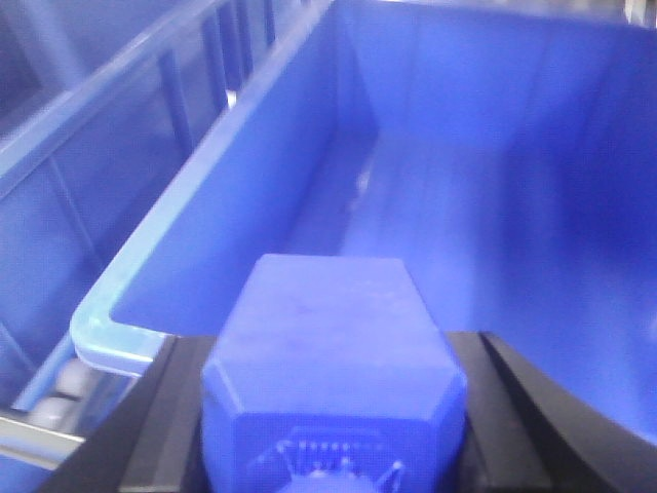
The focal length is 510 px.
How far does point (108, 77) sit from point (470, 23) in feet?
1.193

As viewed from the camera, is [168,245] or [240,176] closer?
[168,245]

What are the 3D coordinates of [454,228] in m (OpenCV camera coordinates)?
(0.130, -0.001, 0.521)

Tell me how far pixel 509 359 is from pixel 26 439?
1.230 ft

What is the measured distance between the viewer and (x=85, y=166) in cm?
40.9

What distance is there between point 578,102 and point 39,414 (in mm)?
594

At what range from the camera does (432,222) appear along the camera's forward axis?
0.528 metres

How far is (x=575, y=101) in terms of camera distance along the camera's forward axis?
563 millimetres

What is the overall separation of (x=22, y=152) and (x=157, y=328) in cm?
16.2

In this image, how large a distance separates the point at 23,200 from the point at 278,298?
0.325 metres

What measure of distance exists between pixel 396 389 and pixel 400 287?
3.9 centimetres

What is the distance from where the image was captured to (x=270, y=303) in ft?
0.324

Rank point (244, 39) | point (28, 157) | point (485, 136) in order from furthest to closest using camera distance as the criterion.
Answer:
point (244, 39)
point (485, 136)
point (28, 157)

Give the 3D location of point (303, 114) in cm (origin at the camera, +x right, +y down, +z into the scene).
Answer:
(-2.4, -11.4, 50.1)

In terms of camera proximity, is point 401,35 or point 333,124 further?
point 333,124

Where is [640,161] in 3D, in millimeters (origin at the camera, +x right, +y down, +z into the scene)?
(285, -62, 467)

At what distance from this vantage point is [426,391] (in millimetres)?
72

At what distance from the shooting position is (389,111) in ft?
2.042

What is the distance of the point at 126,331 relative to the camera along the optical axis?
0.799 ft

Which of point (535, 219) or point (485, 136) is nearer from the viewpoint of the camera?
point (535, 219)

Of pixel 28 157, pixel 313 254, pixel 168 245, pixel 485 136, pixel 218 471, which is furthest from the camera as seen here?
pixel 485 136

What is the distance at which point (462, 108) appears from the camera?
0.598 metres

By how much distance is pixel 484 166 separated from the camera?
0.592 m
